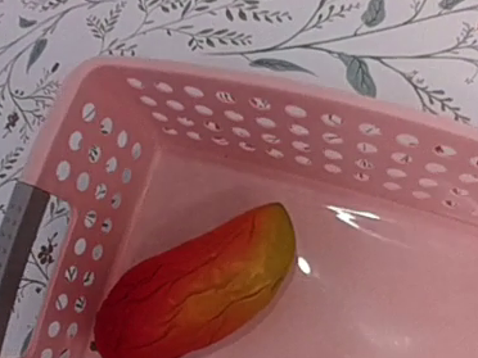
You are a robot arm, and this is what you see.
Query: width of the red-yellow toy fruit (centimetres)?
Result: 5 centimeters.
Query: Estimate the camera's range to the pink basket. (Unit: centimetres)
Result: 17 centimeters.
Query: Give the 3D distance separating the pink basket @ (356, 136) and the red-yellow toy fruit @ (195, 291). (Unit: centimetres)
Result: 9 centimeters.
